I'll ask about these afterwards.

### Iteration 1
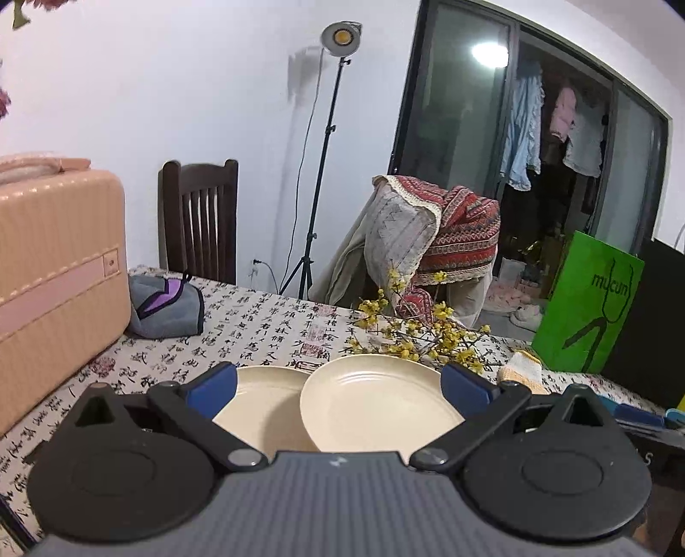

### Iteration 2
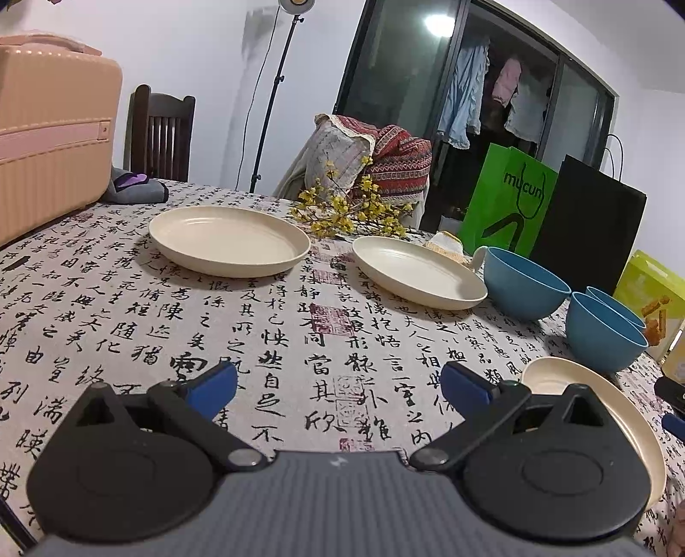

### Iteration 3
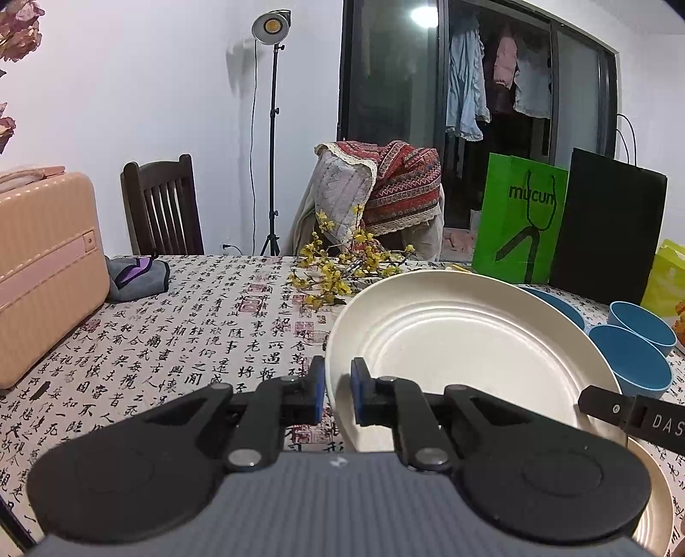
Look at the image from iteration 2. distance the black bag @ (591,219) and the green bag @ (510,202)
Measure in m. 0.24

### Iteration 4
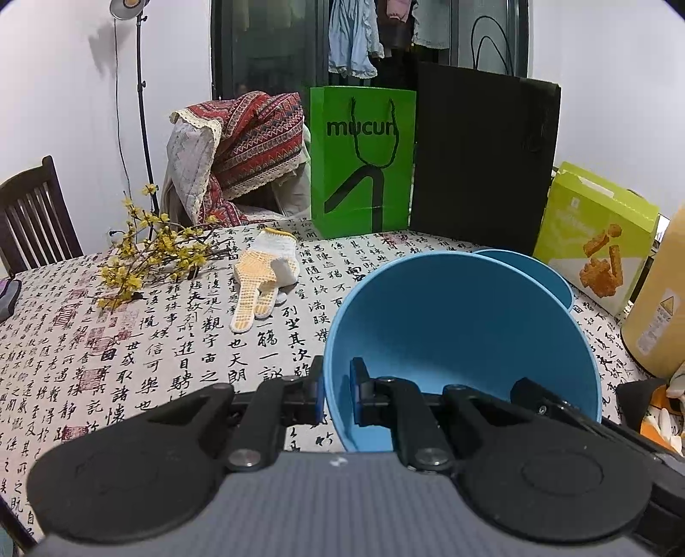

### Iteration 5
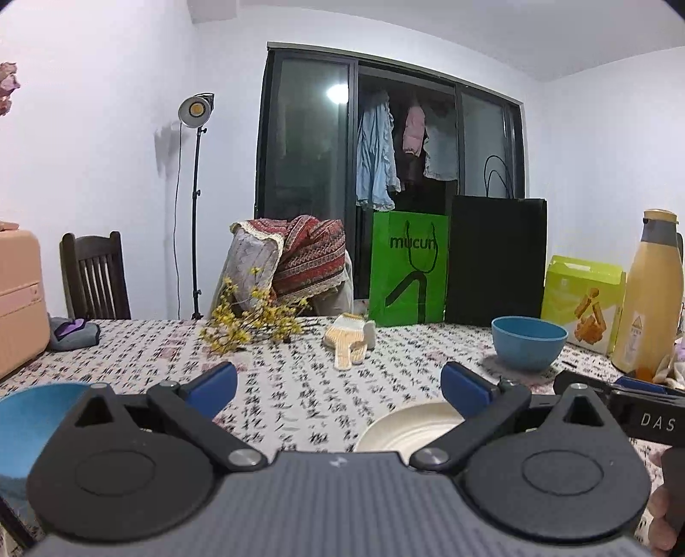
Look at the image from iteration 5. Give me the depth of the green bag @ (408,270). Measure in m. 0.76
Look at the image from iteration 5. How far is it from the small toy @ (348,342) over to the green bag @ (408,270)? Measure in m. 0.26

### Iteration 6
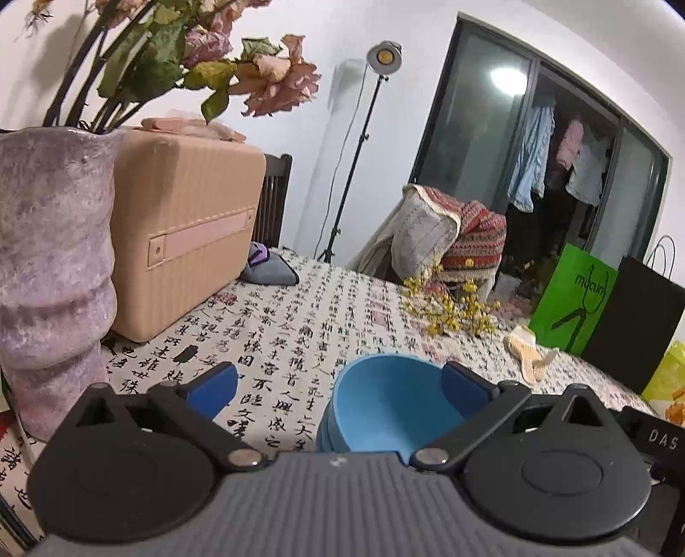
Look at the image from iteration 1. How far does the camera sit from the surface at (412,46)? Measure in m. 1.52
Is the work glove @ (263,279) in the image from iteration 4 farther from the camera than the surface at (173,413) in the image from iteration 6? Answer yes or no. Yes.
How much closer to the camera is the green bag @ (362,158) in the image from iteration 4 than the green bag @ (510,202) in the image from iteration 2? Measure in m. 0.12
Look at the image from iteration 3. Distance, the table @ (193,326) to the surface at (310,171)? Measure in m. 1.56
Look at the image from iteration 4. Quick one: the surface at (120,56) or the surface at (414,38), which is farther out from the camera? surface at (414,38)
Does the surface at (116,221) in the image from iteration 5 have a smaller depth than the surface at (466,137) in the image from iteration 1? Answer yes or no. Yes.
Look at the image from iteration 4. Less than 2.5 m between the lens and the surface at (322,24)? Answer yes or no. Yes.
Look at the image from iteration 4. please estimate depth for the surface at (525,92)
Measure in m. 0.41
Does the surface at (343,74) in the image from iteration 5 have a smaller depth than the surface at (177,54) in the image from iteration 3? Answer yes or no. No.
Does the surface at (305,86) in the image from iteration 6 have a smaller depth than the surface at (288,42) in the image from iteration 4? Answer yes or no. Yes.
